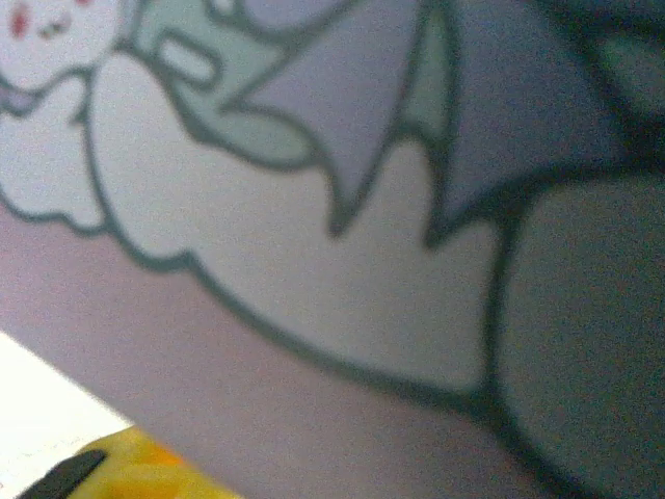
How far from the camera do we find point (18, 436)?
0.168 m

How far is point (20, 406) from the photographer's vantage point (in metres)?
0.166

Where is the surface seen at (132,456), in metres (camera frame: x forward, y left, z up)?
(0.063, 0.030, -0.032)

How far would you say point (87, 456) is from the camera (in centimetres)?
6.3

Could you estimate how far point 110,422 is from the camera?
14.0cm

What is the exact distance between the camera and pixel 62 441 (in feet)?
0.505

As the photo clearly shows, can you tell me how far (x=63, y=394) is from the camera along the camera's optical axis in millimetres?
152

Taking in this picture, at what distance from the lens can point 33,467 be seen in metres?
0.163

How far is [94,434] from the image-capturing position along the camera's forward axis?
145mm

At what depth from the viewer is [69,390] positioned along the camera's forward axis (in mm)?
150
